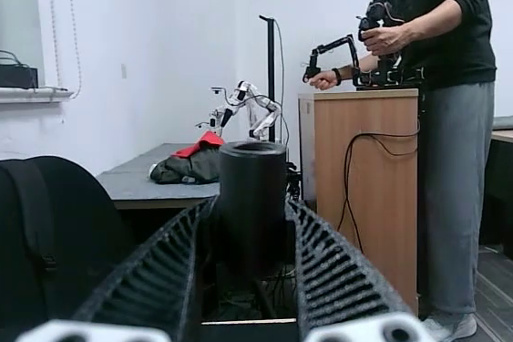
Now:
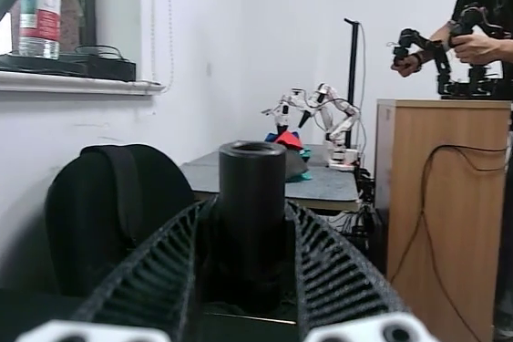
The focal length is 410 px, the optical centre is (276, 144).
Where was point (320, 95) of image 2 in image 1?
[240, 92]
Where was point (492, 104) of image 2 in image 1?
[401, 92]
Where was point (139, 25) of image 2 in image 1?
[38, 26]
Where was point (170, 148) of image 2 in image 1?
[84, 157]
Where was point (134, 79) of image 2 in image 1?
[36, 86]
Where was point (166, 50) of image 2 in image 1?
[71, 53]
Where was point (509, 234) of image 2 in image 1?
[424, 212]
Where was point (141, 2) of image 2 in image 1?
[38, 2]
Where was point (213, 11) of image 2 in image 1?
[122, 10]
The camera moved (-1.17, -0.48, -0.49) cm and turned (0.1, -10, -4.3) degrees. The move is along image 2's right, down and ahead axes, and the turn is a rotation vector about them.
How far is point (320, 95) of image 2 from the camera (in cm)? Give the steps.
In image 1: (240, 92)
Lens distortion: small
Without the rotation = (240, 92) rotated by (-0.1, 10, 4.3) degrees = (316, 93)
Shift in x = 316 - 320 = -4 px, too small to triangulate
Estimated depth: about 137.1 cm
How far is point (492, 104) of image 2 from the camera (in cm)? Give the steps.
In image 1: (401, 92)
Lens distortion: small
Without the rotation = (401, 92) rotated by (-0.1, 10, 4.3) degrees = (488, 102)
Shift in x = 488 - 492 = -4 px, too small to triangulate
Estimated depth: about 119.8 cm
